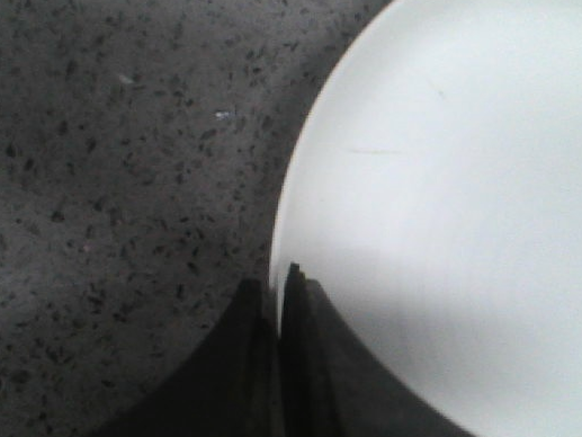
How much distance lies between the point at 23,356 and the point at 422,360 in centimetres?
10.1

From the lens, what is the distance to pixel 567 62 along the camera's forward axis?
0.176m

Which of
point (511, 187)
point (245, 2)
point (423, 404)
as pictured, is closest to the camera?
point (423, 404)

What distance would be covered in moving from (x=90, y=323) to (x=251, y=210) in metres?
0.046

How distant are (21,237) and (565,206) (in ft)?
0.505

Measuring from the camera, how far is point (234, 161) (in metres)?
0.141

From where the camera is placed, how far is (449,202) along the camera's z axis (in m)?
0.161

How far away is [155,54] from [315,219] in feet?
0.192

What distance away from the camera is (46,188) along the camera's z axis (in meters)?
0.127

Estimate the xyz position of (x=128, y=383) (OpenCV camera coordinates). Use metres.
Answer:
(-0.037, 0.038, 0.129)

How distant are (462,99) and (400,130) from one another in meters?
0.023

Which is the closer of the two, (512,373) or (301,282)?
(301,282)

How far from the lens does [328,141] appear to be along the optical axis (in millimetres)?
149

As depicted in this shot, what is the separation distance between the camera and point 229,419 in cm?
6.9

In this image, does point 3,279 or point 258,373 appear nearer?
point 258,373

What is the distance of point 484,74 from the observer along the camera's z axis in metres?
0.166

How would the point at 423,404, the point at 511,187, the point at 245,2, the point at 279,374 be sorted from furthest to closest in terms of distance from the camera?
the point at 511,187, the point at 245,2, the point at 279,374, the point at 423,404

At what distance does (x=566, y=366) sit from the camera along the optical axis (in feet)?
0.557

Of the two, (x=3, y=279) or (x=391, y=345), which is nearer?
(x=3, y=279)

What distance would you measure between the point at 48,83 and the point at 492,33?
12.5 cm

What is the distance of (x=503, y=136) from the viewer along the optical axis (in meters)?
0.168

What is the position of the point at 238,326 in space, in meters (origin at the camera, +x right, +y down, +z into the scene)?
(-0.010, 0.019, 0.101)

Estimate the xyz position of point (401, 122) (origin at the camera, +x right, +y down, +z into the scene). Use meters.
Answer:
(0.031, -0.027, 0.157)
